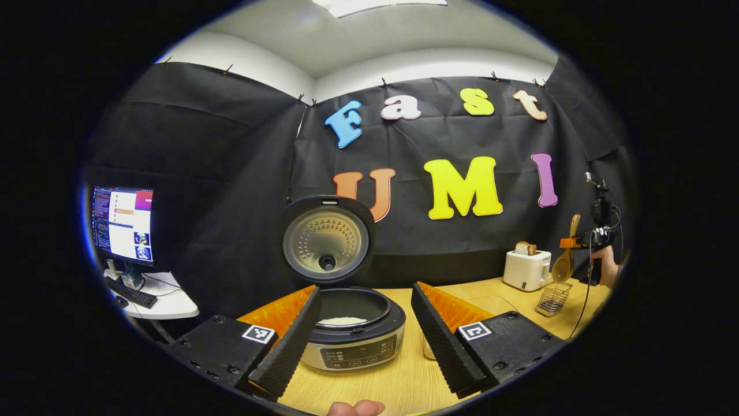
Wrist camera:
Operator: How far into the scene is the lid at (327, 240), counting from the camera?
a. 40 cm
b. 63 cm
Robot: a
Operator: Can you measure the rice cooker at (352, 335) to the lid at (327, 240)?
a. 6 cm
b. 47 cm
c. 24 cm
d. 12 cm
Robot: c
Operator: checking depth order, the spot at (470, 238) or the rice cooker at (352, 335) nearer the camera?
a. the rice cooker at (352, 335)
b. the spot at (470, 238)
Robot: a
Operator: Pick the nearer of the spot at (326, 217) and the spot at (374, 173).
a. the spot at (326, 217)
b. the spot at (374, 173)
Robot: a
